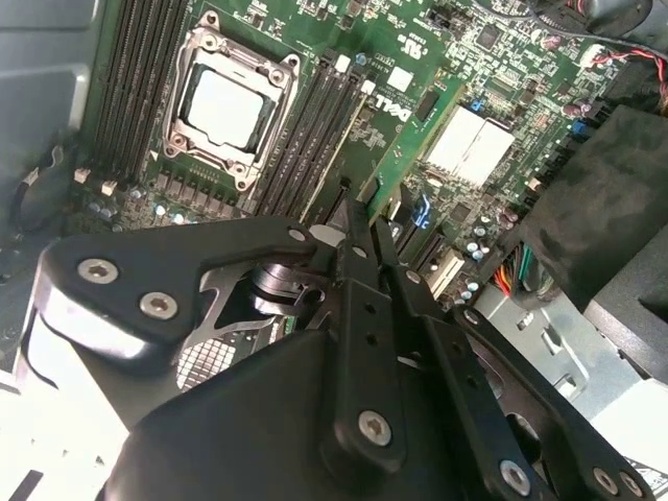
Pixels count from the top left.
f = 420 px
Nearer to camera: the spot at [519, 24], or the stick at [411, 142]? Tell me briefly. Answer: I'd say the stick at [411, 142].
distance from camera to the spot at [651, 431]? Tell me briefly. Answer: It's roughly 200 mm from the lens.
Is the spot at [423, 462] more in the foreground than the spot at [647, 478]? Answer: yes
